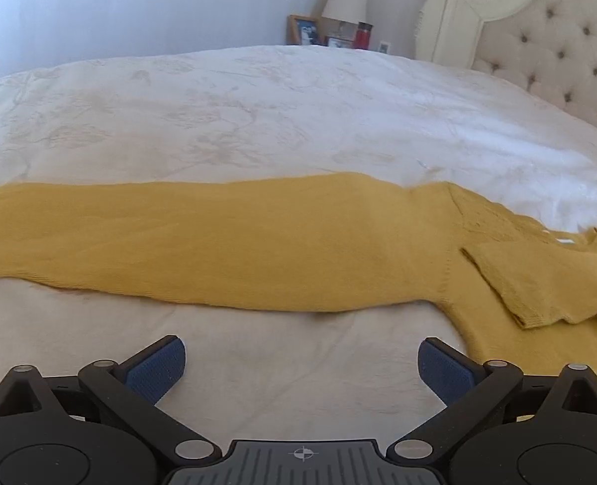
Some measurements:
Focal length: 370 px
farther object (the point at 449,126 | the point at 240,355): The point at 449,126.
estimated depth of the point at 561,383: 7.3 cm.
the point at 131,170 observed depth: 25.3 cm.
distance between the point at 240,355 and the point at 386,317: 7.5 cm.
